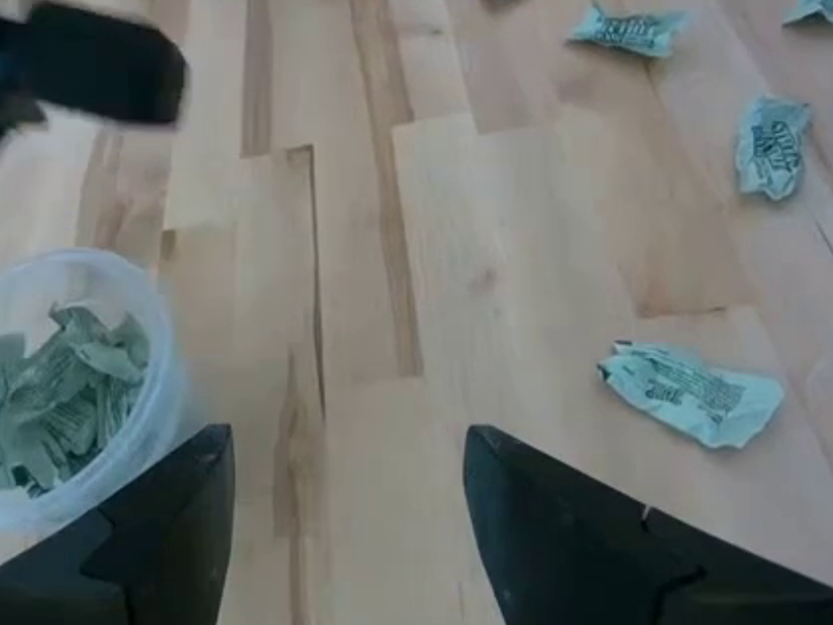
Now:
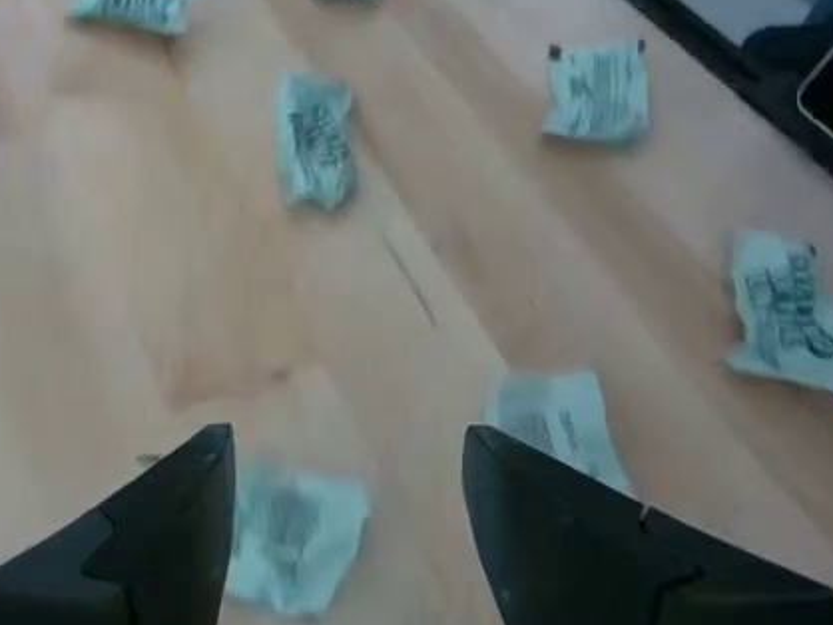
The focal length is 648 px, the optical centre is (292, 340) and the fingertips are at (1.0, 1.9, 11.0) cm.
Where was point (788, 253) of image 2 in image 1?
out of view
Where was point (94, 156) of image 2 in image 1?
[589, 146]
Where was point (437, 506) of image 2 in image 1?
out of view
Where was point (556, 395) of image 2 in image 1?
out of view
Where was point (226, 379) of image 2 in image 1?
[679, 304]
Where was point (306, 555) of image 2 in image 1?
[729, 415]
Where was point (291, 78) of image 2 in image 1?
[760, 98]
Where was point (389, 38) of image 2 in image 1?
out of view
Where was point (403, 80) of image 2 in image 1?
out of view
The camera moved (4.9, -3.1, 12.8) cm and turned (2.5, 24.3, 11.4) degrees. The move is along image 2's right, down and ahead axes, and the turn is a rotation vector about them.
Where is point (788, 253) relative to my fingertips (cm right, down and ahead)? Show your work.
Match in image 1: out of view, so can't triangulate
Estimated depth ≈ 18.3 cm
Right of the camera ≈ 14.2 cm
Down from the camera ≈ -2.5 cm
From the fingertips = (right, down, depth) - fingertips = (14.2, -2.5, 18.3) - (1.0, 1.9, 11.0) = (13.2, -4.4, 7.3) cm
Between the fingers? no
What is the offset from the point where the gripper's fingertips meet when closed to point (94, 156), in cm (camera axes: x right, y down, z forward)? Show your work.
Match in image 1: (589, 146)
Lens distortion: small
Without the rotation = (589, 146) rotated by (-2.5, -24.3, -11.4) degrees = (259, 167)
Parallax in x = 259 - 94 = 165 px
Pixels from centre = 259 - 292 = -33 px
Depth = (focal length · move right - pixels from centre · move ahead) / parallax = (648 · 4.9 - (-33) · 12.8) / 165 = (3175.2 - (-422.4)) / 165 = 3597.6 / 165 = 21.8 cm
Right of the camera = (x - centre x) · depth / focal length = (94 - 292) · 21.8 / 648 = -6.7 cm
Down from the camera = (y - centre y) · depth / focal length = (156 - 340) · 21.8 / 648 = -6.2 cm
From the fingertips = (right, down, depth) - fingertips = (-6.7, -6.2, 21.8) - (1.0, 1.9, 11.0) = (-7.7, -8.1, 10.8) cm
Between the fingers? no
